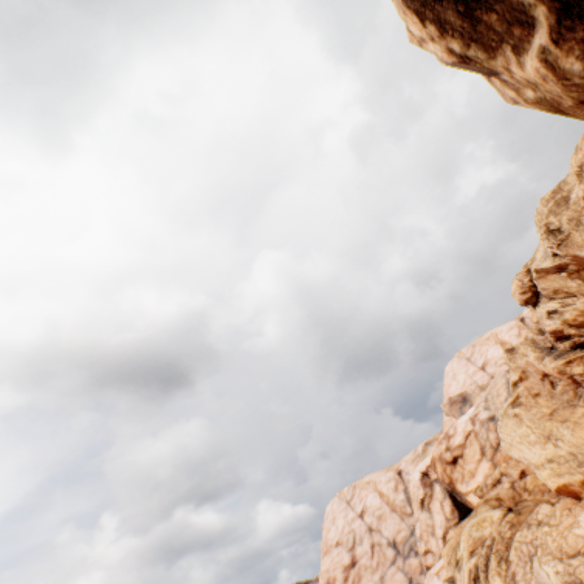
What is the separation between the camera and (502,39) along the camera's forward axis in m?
7.45

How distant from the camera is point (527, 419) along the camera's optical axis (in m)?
52.6

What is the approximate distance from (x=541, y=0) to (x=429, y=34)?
2000mm

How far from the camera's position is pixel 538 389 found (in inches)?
1985

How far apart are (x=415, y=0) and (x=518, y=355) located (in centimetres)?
4877

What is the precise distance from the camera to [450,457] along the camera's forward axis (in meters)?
75.1

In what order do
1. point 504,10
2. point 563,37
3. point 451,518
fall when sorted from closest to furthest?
point 563,37
point 504,10
point 451,518

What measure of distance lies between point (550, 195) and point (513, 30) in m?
30.9

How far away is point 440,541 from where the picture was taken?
76008 mm

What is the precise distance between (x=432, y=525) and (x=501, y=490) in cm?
2099

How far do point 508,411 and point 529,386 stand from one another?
18.0 ft

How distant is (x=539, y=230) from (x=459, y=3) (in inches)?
1161

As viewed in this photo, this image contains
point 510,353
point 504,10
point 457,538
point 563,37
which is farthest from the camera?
point 457,538

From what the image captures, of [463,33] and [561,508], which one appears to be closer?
[463,33]

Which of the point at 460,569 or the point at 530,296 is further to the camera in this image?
the point at 460,569

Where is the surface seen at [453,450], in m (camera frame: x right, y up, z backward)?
(24.48, -23.30, -74.86)

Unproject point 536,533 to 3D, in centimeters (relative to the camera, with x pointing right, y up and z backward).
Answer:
(2490, -2409, -5048)

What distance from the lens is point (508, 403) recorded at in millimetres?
54798

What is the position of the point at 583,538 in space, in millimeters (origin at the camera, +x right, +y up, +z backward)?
(27445, -22803, -46635)

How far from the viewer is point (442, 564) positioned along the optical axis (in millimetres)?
71499

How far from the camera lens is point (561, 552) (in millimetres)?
47284

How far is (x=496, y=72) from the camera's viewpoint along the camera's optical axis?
25.9 ft

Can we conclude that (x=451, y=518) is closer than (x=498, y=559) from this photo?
No
